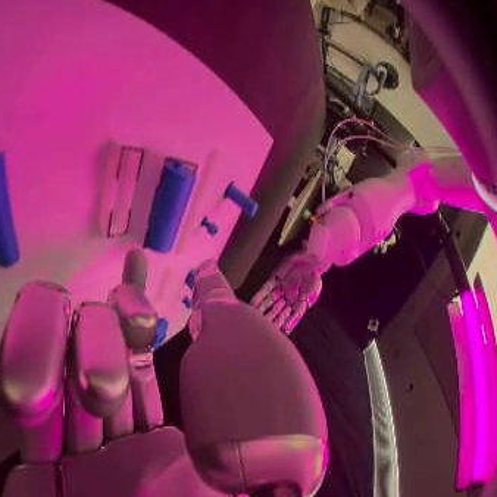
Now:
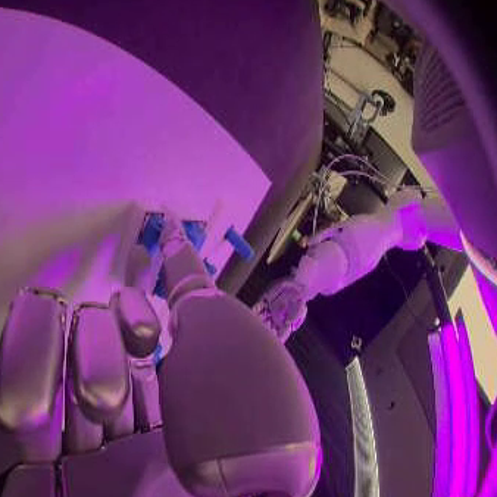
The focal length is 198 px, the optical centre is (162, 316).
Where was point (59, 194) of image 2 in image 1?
[30, 125]
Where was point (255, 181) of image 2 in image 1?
[257, 138]
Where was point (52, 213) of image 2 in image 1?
[24, 145]
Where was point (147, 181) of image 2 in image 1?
[127, 114]
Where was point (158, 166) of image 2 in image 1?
[137, 99]
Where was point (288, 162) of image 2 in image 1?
[291, 121]
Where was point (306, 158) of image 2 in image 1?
[310, 120]
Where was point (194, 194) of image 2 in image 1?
[184, 135]
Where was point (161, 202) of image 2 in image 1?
[145, 139]
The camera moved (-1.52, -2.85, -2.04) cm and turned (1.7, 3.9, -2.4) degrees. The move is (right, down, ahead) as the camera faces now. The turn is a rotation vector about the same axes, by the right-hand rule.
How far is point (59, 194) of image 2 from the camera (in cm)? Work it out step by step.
Same point in image 1: (30, 125)
Lens distortion: too large to triangulate
Depth by eye ≈ 8.8 cm
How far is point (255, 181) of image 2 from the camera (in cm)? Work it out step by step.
Same point in image 1: (257, 138)
Lens distortion: too large to triangulate
Depth by eye ≈ 23.4 cm
